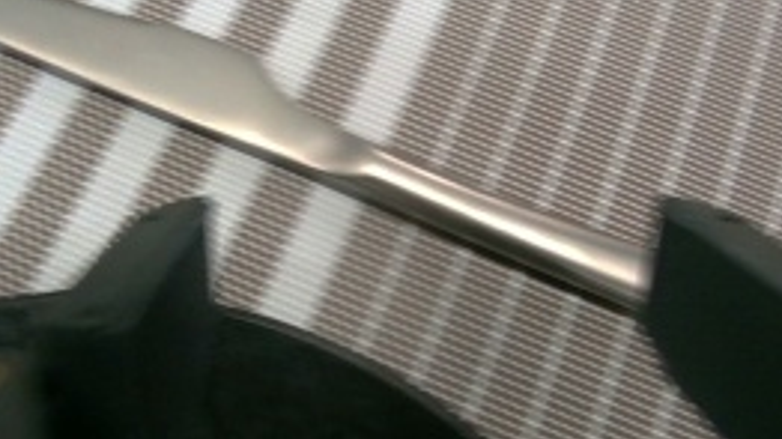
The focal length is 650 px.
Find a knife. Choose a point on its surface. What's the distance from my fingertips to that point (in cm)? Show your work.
Where the fingertips would meet: pixel (420, 237), depth ~ 11.2 cm
Knife: pixel (186, 76), depth ~ 14.6 cm
Ahead = object depth - fingertip depth = 14.6 - 11.2 = 3.4 cm
Right of the fingertips ~ -5.0 cm
Down from the fingertips ~ -3.4 cm
Distance = sqrt(ahead**2 + right**2 + down**2) = sqrt(3.4**2 + (-5.0)**2 + (-3.4)**2) = 6.9 cm
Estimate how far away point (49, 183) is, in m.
0.139
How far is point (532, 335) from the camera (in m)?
0.138
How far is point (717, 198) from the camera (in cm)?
14.9
